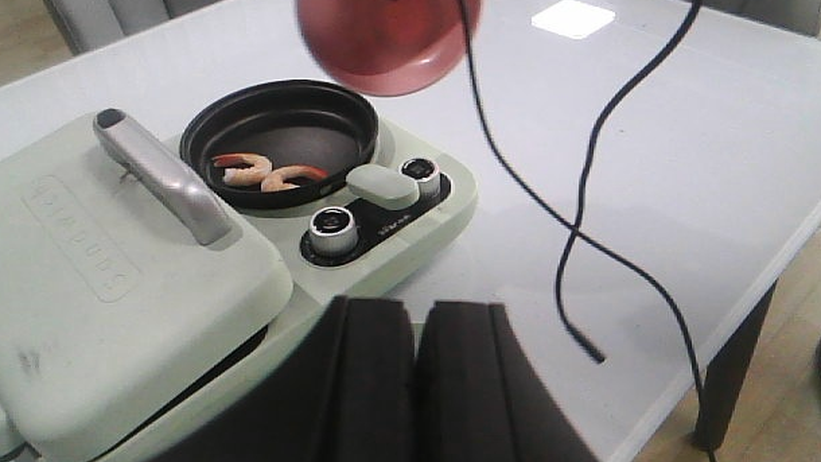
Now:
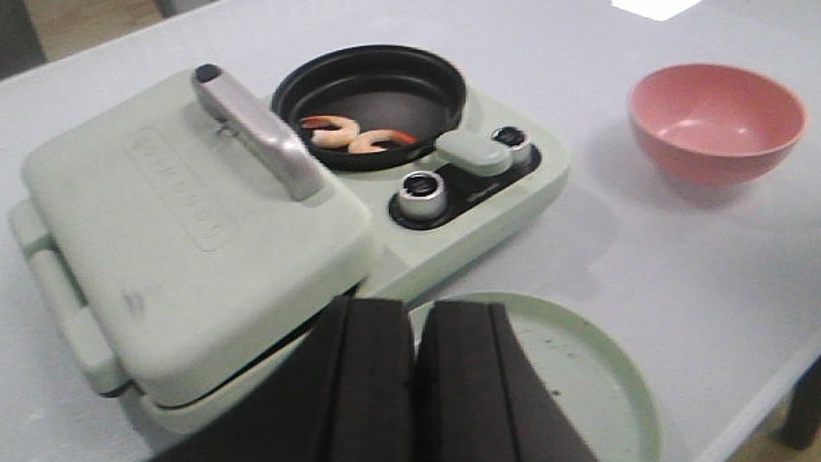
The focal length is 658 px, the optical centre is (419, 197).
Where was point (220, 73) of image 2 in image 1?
[122, 117]
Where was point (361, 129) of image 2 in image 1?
[274, 166]
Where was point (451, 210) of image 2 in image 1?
[363, 244]
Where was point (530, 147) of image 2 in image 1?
[439, 178]
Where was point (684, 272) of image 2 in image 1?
[589, 292]
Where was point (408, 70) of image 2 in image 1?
[320, 105]
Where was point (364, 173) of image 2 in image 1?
[276, 210]
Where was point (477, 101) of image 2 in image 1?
[389, 133]
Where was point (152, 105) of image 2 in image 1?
[51, 151]
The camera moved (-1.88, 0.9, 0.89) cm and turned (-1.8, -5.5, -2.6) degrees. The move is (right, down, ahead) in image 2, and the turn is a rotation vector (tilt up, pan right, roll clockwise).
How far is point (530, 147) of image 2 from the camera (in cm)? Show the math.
In image 1: (439, 178)
Lens distortion: small
With the camera's turn undone = (439, 178) rotated by (1.8, 5.5, 2.6) degrees = (504, 159)
Parallax in x = 504 - 530 = -26 px
Pixels from centre = 504 - 419 = 85 px
Depth = (focal length * move right - pixels from centre * move ahead) / parallax = (658 * (-1.88) - 85 * 0.89) / (-26) = (-1237.04 - 75.65) / (-26) = -1312.69 / (-26) = 50.5 cm
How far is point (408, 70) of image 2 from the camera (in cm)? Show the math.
In image 1: (320, 105)
Lens distortion: small
With the camera's turn undone = (320, 105) rotated by (1.8, 5.5, 2.6) degrees = (388, 82)
Parallax in x = 388 - 408 = -20 px
Pixels from centre = 388 - 419 = -31 px
Depth = (focal length * move right - pixels from centre * move ahead) / parallax = (658 * (-1.88) - (-31) * 0.89) / (-20) = (-1237.04 - (-27.59)) / (-20) = -1209.45 / (-20) = 60.5 cm
